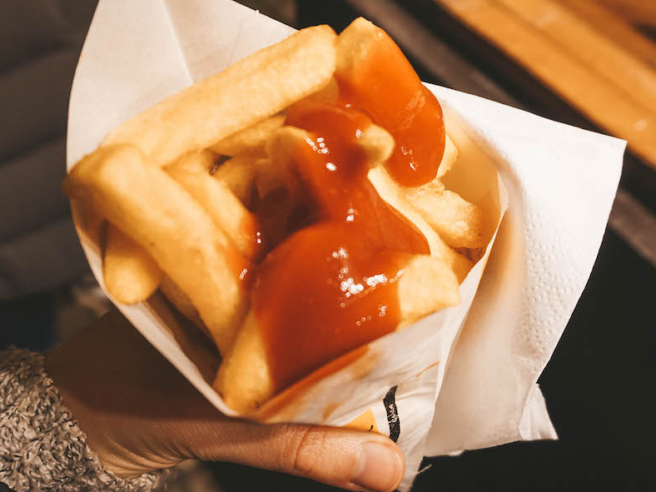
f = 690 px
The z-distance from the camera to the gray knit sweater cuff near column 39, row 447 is 22.6 centimeters.
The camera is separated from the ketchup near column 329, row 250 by 16.7 centimeters.
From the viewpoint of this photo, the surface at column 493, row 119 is 21.6 centimeters away.
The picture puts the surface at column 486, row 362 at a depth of 23.2 centimeters.
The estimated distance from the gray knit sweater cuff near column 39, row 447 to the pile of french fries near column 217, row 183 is 11.2 centimeters.
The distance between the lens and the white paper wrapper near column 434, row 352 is 19.6 centimeters.
